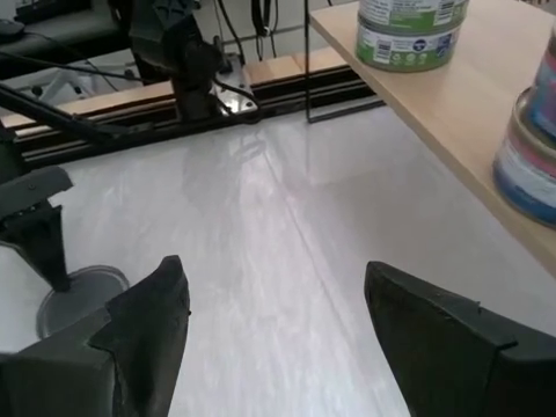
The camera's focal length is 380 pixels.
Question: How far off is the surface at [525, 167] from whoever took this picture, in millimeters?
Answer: Somewhere near 199 millimeters.

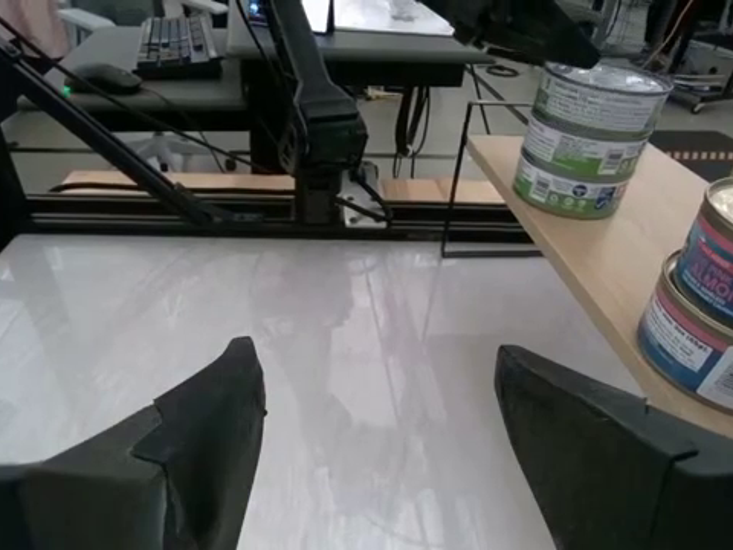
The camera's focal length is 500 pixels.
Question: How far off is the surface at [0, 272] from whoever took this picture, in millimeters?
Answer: Somewhere near 503 millimeters.

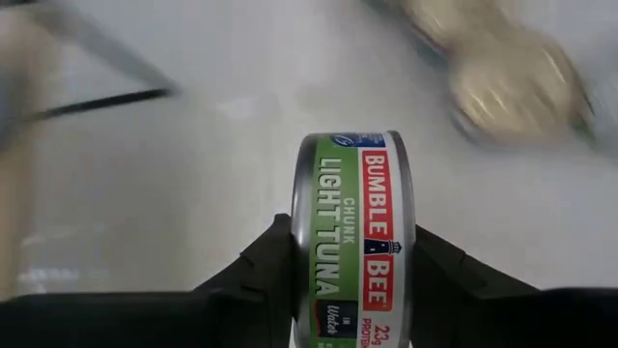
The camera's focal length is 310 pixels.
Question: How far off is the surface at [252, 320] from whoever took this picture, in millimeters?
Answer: Somewhere near 52 millimeters.

